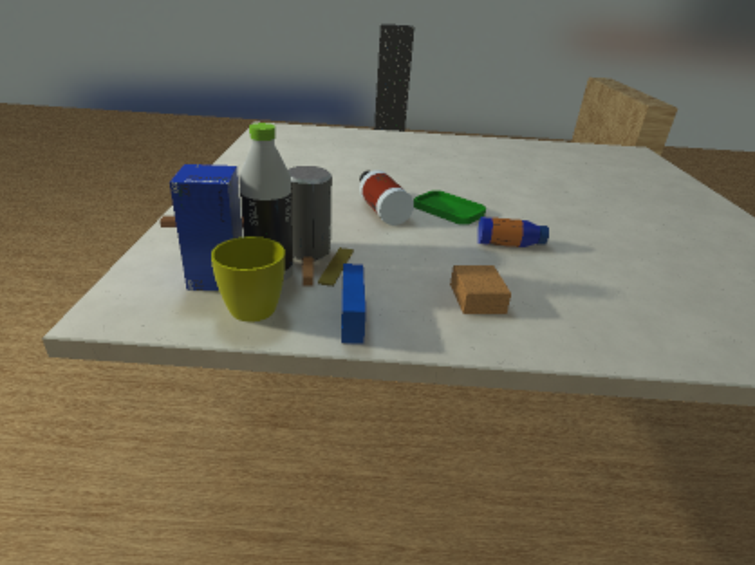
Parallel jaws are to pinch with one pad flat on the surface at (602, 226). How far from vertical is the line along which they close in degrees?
0
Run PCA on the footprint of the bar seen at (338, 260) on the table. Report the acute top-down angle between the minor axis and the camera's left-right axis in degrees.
10
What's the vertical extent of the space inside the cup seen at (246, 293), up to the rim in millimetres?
72
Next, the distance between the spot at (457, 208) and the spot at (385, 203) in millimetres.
165
